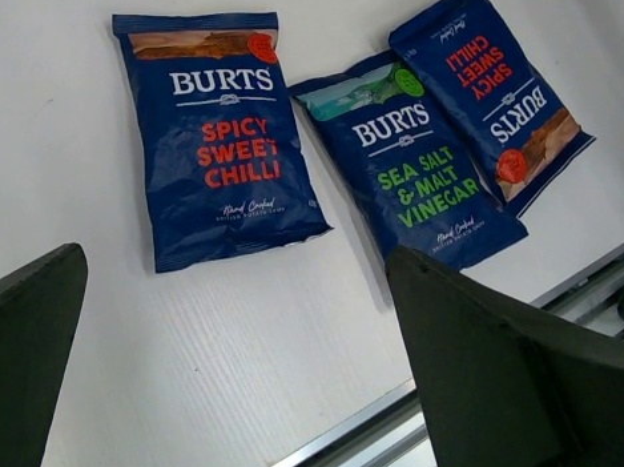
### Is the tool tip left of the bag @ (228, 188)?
Nope.

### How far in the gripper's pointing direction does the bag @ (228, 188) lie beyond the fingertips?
~15.6 centimeters.

